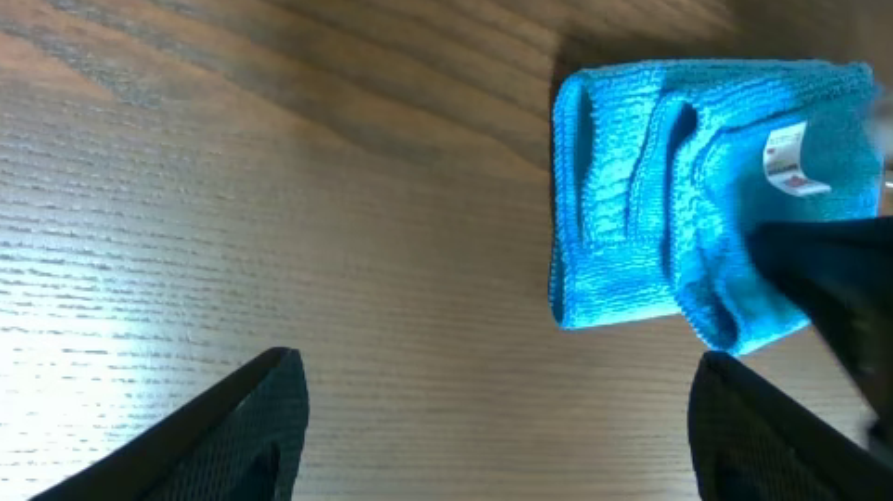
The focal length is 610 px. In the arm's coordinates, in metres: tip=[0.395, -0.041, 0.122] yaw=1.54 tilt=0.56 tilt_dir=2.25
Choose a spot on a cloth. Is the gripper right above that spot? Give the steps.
Cloth: at (663, 123)
Where the gripper would land: (330, 226)
Gap right in the picture ≈ 0.118 m
Gap up in the picture ≈ 0.038 m
Picture right, in the arm's axes = (cos(yaw), sin(yaw)) = (cos(1.54), sin(1.54)) = (0.031, 1.000)
Picture up, in the arm's axes = (-sin(yaw), cos(yaw)) = (-1.000, 0.031)
Move = gap right × picture right + gap up × picture up = 0.118 × (0.031, 1.000) + 0.038 × (-1.000, 0.031) = (-0.034, 0.119) m
Target = tip + move = (0.395, -0.041) + (-0.034, 0.119) = (0.361, 0.078) m
Distance to move = √((-0.034)² + 0.119²) = 0.124 m
Lined up (within 0.02 m)? 0.124 ≥ 0.02, so no
